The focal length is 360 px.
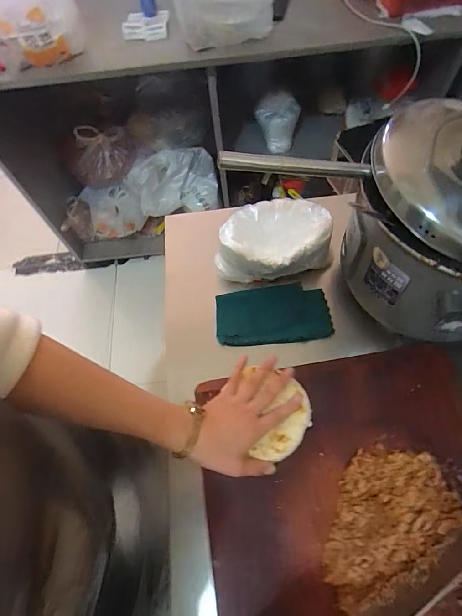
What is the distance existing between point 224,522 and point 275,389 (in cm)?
17.6

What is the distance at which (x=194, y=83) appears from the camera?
41.87 inches

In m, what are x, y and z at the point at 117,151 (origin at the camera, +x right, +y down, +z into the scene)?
(-0.430, -0.599, 1.352)

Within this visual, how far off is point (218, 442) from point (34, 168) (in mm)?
1442

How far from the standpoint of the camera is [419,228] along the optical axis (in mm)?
364

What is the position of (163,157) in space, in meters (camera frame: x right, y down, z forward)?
(-0.231, -0.514, 1.206)

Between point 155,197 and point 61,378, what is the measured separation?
1.050m

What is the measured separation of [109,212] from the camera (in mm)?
1445

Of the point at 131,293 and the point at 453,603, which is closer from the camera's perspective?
the point at 453,603

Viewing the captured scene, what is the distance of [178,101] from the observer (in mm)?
1137

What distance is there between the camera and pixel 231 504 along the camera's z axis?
48.9 cm

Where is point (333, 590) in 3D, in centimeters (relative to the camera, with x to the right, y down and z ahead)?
(11.5, 31.3, 42.3)

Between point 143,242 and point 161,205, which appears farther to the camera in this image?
point 143,242

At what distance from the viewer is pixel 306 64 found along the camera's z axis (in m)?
1.019

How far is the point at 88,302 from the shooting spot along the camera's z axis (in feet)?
5.472

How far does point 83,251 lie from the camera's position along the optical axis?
1566 mm

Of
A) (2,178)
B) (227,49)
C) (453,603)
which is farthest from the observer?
(2,178)

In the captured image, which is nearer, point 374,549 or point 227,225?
point 374,549

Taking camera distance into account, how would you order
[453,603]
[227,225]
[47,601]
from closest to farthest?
[47,601], [453,603], [227,225]

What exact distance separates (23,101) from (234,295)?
1187 millimetres

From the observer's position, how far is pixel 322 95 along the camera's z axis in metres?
1.120

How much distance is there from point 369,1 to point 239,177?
0.614 m

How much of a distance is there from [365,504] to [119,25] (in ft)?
3.627
